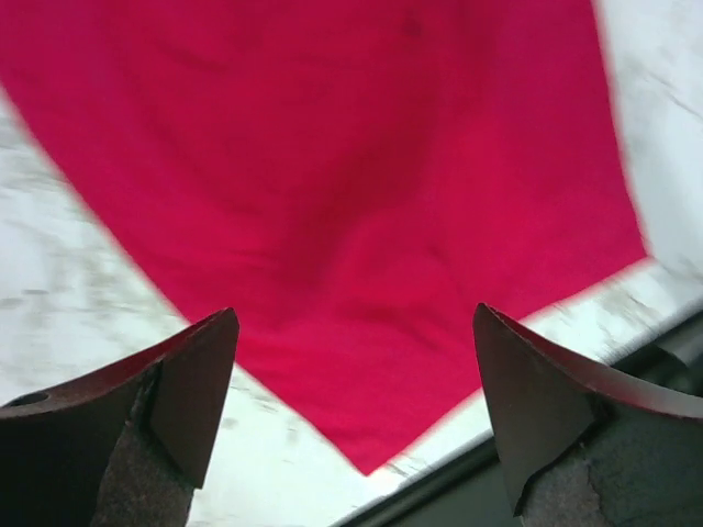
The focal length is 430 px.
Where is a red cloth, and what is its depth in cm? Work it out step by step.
Location: (347, 170)
Opposite edges: (115, 236), (638, 236)
Size in the image = 638 - 115 = 523 px
Actual size ≈ 41.0 cm
Distance = focal length * actual size / size in the image = 430 * 41.0 / 523 = 33.7 cm
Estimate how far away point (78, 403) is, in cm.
7.0
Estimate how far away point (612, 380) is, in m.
0.08
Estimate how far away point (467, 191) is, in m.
0.33
